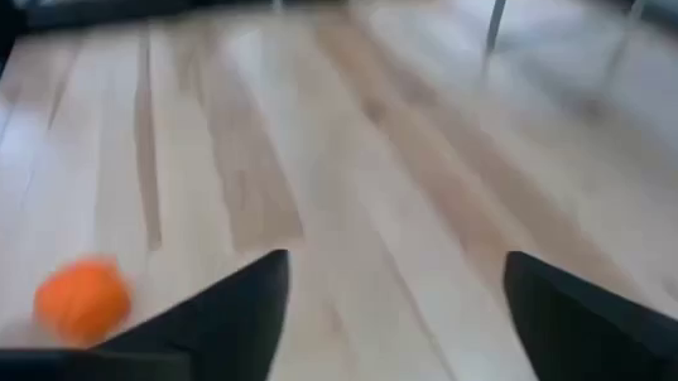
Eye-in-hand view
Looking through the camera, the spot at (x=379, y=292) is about 23.4 centimetres away.
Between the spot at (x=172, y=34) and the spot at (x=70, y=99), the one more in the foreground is the spot at (x=70, y=99).
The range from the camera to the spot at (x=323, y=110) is 36.7 centimetres.
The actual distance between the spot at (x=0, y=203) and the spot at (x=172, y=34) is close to 27.1 centimetres.
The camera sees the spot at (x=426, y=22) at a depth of 49.2 centimetres.
